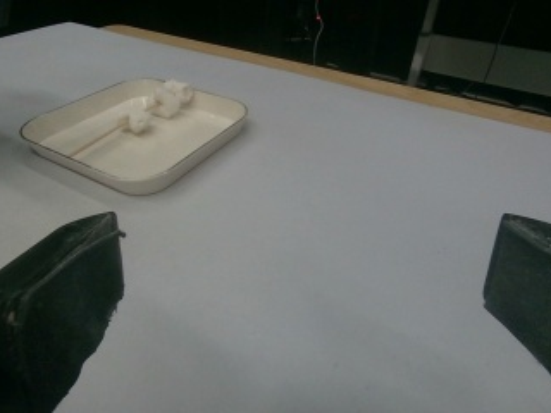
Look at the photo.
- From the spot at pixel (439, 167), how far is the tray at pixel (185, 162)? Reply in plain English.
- The tray at pixel (185, 162) lies at a distance from the spot at pixel (439, 167) of about 203 mm.
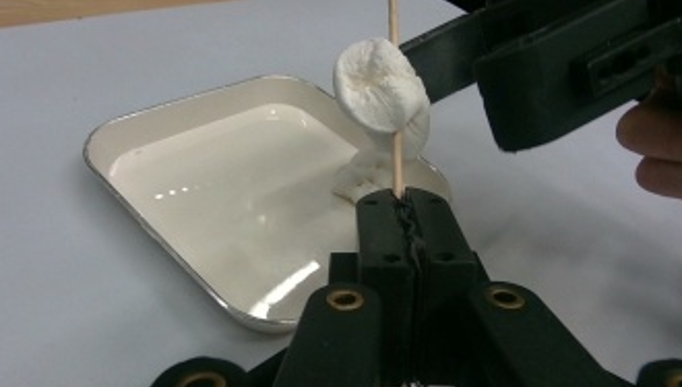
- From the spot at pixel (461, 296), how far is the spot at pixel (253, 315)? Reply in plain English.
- The spot at pixel (253, 315) lies at a distance from the spot at pixel (461, 296) of about 112 mm.
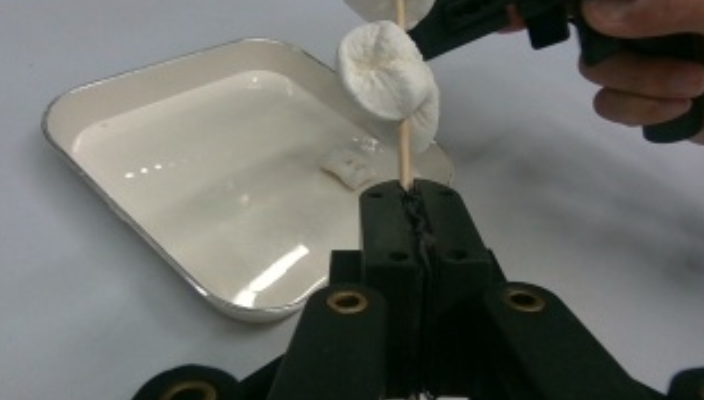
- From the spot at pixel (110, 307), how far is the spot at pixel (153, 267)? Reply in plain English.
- The spot at pixel (153, 267) lies at a distance from the spot at pixel (110, 307) of about 22 mm.
